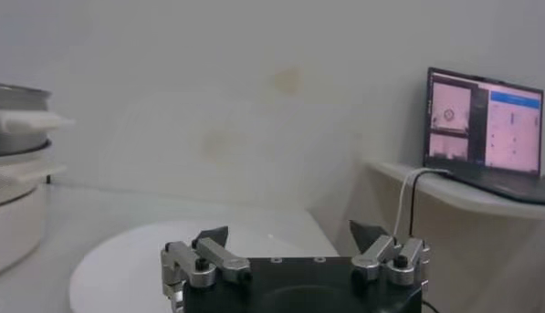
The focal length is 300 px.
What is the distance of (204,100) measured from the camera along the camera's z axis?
0.706 meters

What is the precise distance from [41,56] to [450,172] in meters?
0.915

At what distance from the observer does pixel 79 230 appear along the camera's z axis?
0.504 m

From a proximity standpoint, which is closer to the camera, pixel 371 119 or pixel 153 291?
pixel 153 291

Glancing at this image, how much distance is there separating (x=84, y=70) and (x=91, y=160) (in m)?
0.198

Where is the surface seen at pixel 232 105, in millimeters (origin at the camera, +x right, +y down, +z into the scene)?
(-94, -120, 716)

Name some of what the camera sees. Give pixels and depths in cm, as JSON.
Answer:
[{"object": "cream-white side handle", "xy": [24, 121], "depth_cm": 32.7}]

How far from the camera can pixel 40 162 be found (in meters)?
0.376

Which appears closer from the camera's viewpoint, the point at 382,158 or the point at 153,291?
the point at 153,291

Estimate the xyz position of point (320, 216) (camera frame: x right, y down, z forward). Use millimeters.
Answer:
(128, 159, 794)

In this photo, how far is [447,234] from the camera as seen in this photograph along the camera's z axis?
824 mm

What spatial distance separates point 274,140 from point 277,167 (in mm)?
69

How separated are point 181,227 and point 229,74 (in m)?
0.368

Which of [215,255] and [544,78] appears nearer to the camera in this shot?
[215,255]

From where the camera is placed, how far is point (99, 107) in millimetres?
680

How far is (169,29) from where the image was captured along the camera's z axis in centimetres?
67.3

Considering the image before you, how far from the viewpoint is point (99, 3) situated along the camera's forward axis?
65.3 cm

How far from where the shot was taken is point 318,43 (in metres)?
0.723
